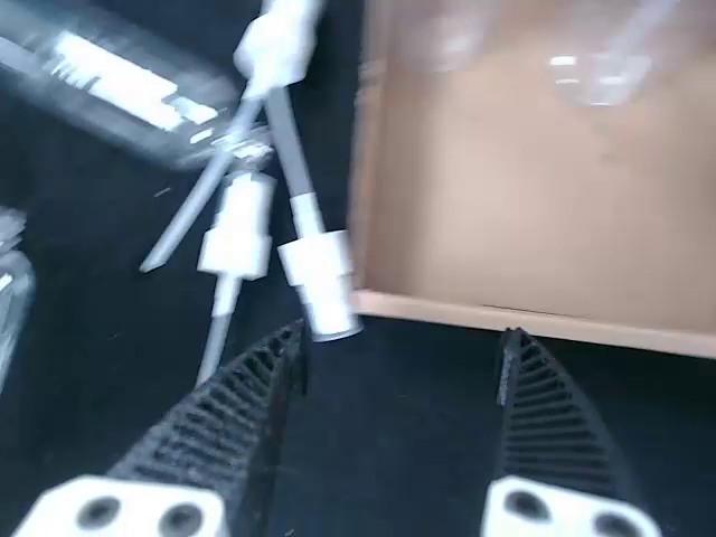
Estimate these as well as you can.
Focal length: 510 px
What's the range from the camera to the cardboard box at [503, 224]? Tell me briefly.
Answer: The depth of the cardboard box at [503, 224] is 206 millimetres.
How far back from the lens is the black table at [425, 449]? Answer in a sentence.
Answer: Judging by eye, the black table at [425, 449] is 212 millimetres from the camera.
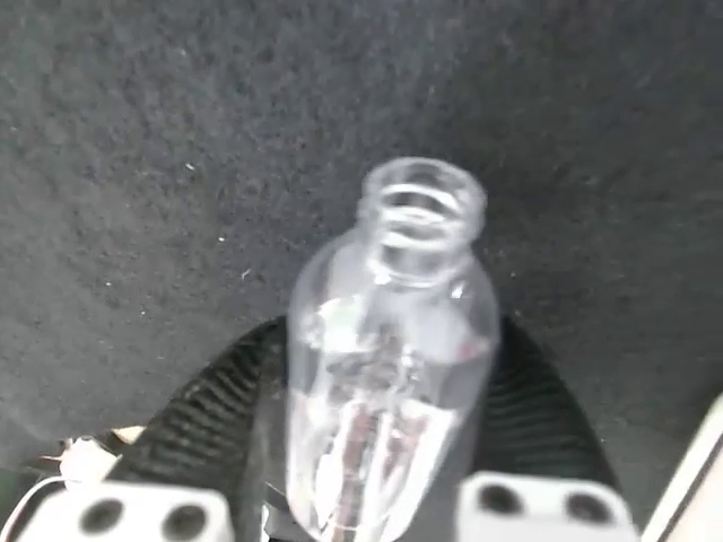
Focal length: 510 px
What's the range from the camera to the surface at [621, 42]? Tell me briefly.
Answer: The depth of the surface at [621, 42] is 77 millimetres.
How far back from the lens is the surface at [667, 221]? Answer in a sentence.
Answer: Judging by eye, the surface at [667, 221] is 94 millimetres from the camera.
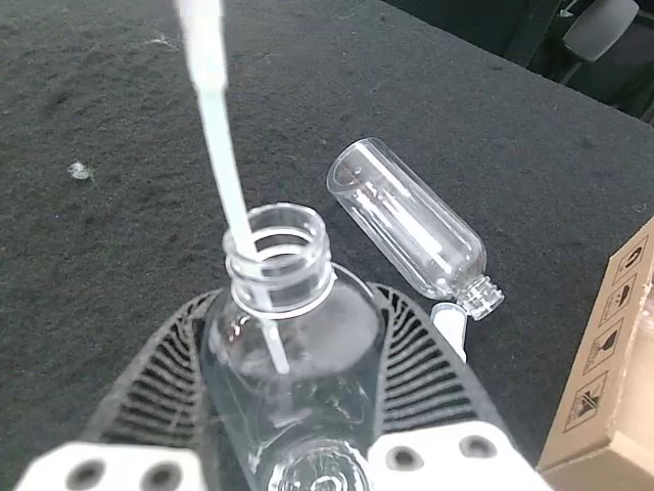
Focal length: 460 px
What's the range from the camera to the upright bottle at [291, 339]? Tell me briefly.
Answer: The depth of the upright bottle at [291, 339] is 103 millimetres.
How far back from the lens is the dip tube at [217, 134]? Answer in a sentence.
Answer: Judging by eye, the dip tube at [217, 134] is 81 millimetres from the camera.
